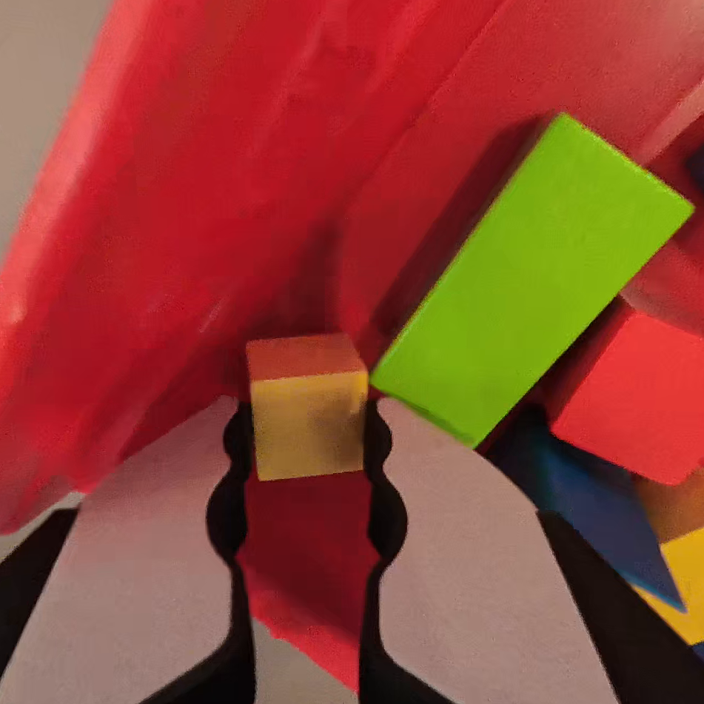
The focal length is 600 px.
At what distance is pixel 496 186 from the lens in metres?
0.134

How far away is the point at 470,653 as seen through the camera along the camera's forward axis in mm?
67

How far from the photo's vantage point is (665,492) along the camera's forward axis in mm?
146

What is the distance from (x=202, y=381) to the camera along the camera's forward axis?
0.472ft
